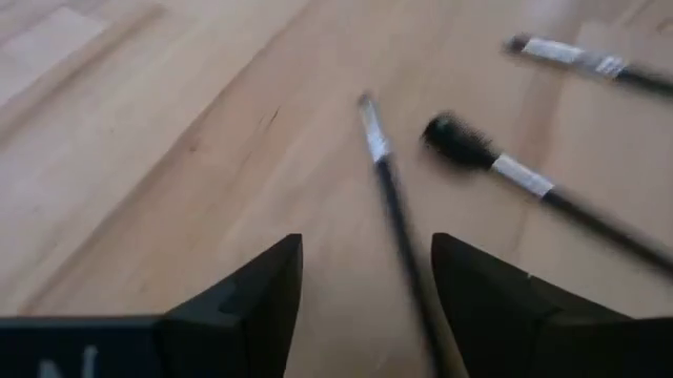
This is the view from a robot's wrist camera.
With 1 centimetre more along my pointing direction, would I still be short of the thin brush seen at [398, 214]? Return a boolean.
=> True
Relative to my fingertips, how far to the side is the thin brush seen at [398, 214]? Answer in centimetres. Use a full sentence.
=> To be in line with the thin brush seen at [398, 214], the fingertips should slide 1.2 centimetres right.
